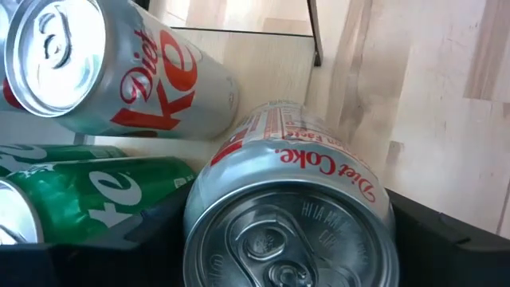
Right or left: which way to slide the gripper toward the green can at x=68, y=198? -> Left, judging by the image.
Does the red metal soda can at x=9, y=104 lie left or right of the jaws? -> I'd say left.
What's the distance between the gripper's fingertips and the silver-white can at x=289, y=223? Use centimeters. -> Around 4.2 cm to the silver-white can at x=289, y=223.
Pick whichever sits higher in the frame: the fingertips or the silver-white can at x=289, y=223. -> In the frame, the fingertips appear higher than the silver-white can at x=289, y=223.
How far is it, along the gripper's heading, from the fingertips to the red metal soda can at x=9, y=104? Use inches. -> 1.4 in or so.
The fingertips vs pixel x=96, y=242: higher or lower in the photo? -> The fingertips are higher in the photo.
